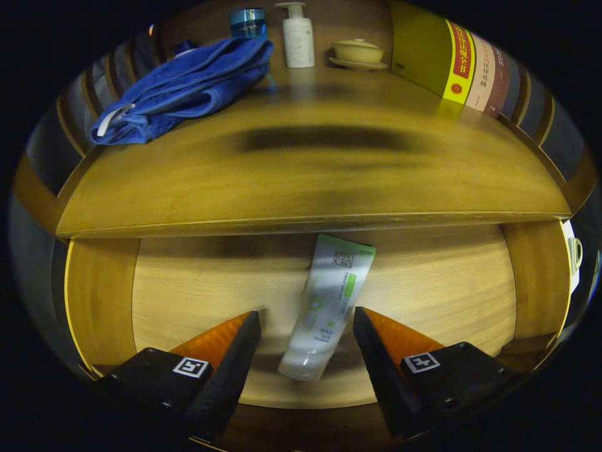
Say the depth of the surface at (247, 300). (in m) roughly 0.169 meters
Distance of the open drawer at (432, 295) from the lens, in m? roughly 0.157 meters
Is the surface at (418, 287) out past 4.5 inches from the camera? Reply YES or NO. YES
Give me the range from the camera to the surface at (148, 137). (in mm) roughly 111 millimeters
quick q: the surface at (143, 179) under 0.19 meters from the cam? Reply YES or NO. YES
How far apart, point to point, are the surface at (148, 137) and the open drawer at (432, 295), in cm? roughly 29.2 centimeters
